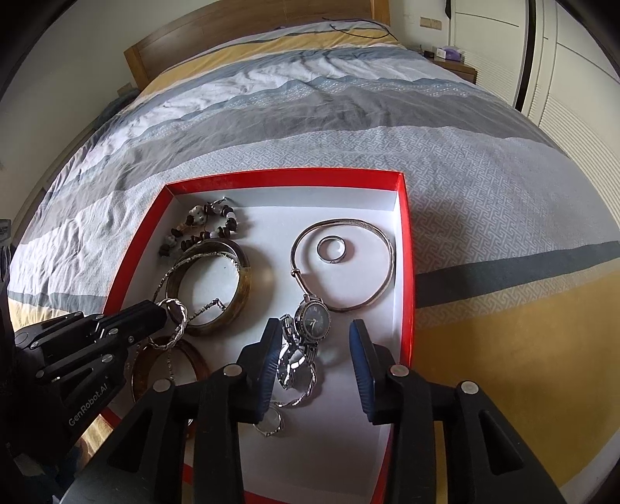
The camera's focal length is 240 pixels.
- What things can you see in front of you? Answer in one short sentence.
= I can see a red-edged box of bangles, bracelets, a ring and a watch on a bed, with a bedside table behind.
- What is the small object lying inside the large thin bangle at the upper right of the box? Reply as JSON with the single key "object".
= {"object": "ring"}
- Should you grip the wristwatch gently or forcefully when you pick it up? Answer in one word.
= Gently
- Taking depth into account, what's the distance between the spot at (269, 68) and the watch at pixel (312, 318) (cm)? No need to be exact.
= 76
